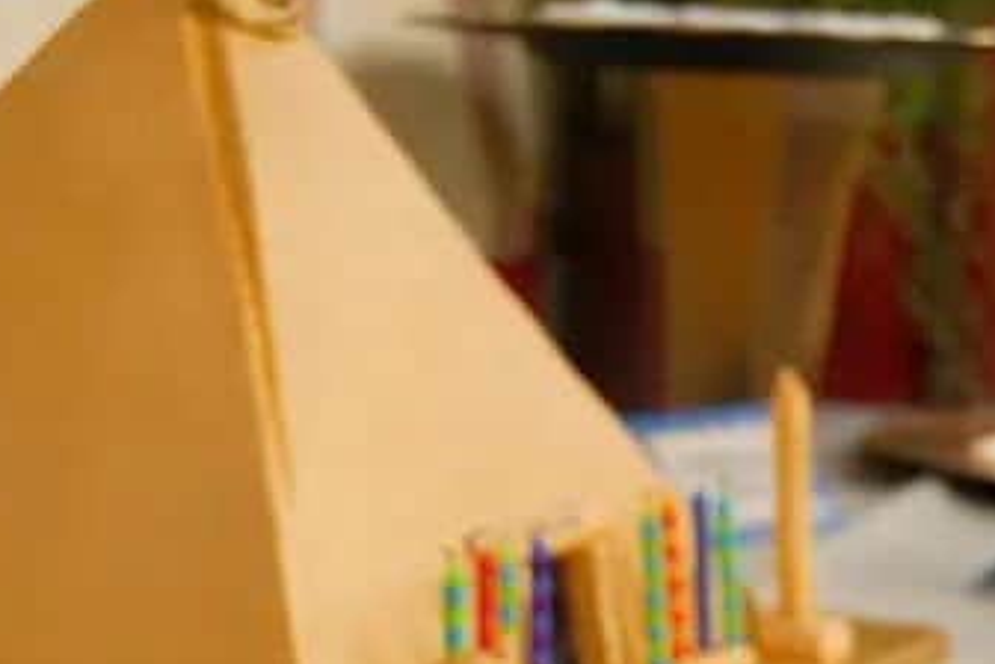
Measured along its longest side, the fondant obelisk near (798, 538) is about 0.088 m.
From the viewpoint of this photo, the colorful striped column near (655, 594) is 1.114 m away.
